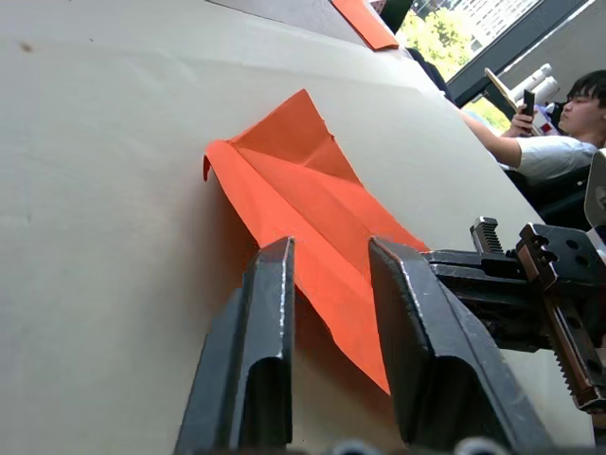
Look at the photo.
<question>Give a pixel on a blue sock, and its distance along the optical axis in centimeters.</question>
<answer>Can't see any blue sock</answer>
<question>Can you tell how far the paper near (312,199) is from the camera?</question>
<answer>20.5 centimetres</answer>
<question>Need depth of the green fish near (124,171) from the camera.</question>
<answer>Not visible</answer>
